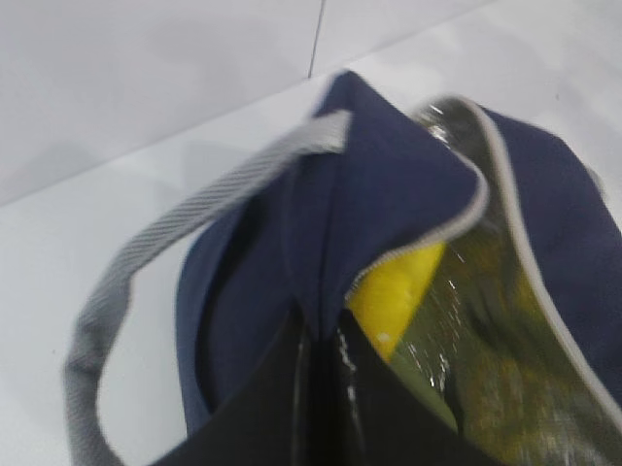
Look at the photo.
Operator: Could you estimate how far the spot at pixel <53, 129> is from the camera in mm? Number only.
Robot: 349
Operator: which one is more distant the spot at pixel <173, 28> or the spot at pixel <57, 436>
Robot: spot at pixel <173, 28>
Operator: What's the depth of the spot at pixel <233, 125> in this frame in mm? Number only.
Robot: 459
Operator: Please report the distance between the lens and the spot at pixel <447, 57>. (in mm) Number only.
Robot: 575
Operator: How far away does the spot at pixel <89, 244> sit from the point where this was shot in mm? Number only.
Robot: 372
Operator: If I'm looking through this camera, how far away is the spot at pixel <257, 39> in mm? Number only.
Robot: 405
